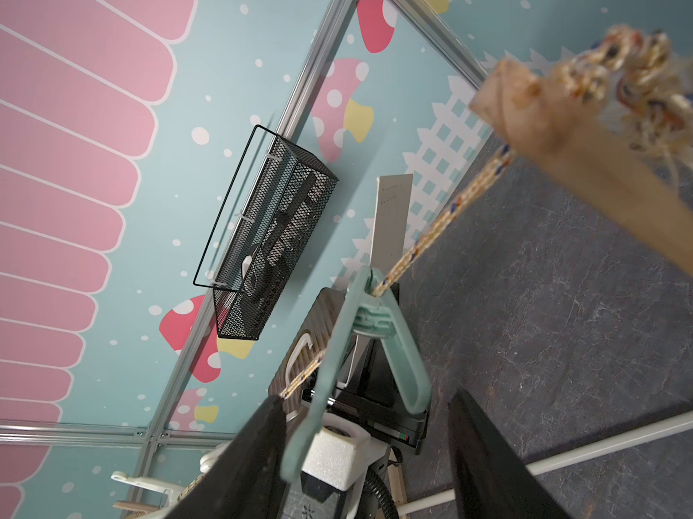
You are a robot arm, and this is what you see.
[request] Where along the depth axis is the spot at [231, 58], counting from the camera? Report lengths in inches. Return JSON.
[reply] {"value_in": 21}
[request] Which is farther away in this picture, the spot at [104, 375] or the spot at [291, 160]? Return JSON.
[reply] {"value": "spot at [104, 375]"}
[request] How much deeper does the spot at [370, 65] sit in the image than the spot at [273, 495]? Report lengths in inches. Return JSON.
[reply] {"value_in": 20}
